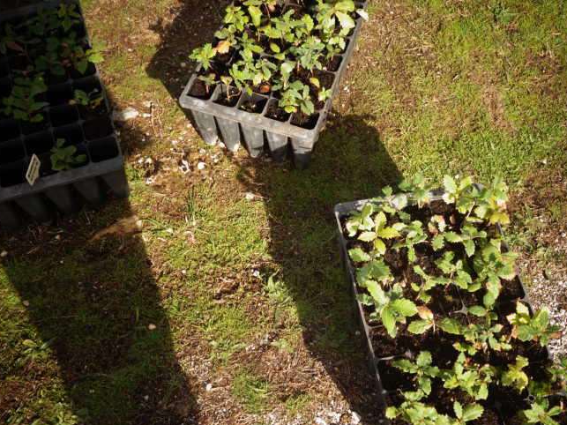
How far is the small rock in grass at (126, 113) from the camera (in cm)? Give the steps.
Edge pixels: (113, 118), (139, 112)
Actual size ≈ 20.4 cm
Size in pixels = √((139 − 113)² + (118 − 112)²) = 27 px
Focal length ≈ 460 px
Distance = focal length × actual size / size in pixels = 460 × 20.4 / 27 = 347.6 cm
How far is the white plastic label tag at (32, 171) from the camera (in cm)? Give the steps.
Edge pixels: (36, 155), (29, 185)
Actual size ≈ 17.8 cm
Size in pixels = √((36 − 29)² + (185 − 155)²) = 31 px
Distance = focal length × actual size / size in pixels = 460 × 17.8 / 31 = 264.1 cm
